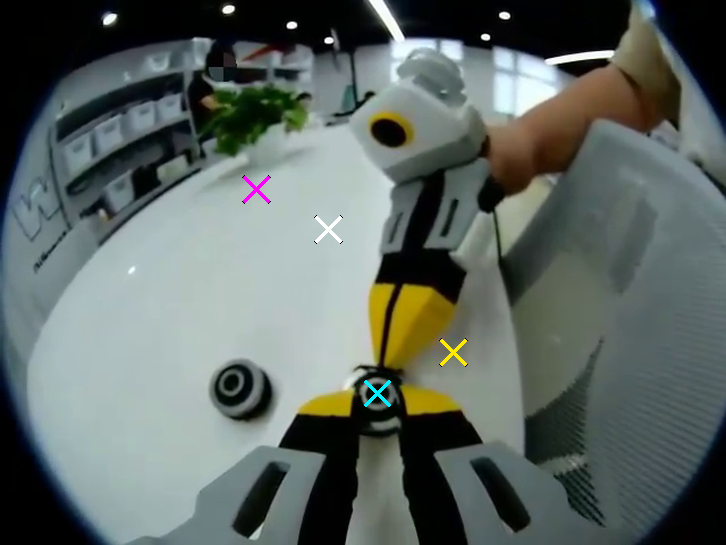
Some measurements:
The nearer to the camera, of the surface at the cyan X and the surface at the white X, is the surface at the cyan X.
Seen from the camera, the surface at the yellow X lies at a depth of 15.9 cm.
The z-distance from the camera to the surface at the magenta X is 47.4 cm.
